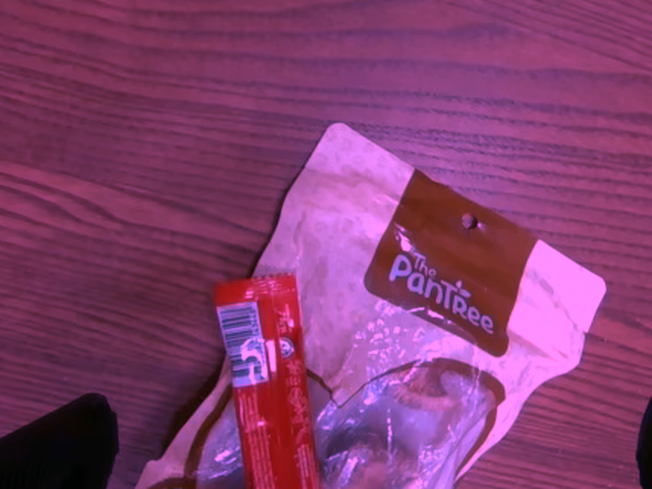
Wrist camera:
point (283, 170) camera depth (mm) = 224
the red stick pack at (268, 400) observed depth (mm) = 196
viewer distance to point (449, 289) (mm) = 206
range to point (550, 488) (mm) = 235
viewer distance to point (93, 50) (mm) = 219
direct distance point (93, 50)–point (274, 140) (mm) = 84
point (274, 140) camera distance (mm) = 223
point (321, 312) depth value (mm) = 204
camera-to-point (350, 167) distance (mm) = 219
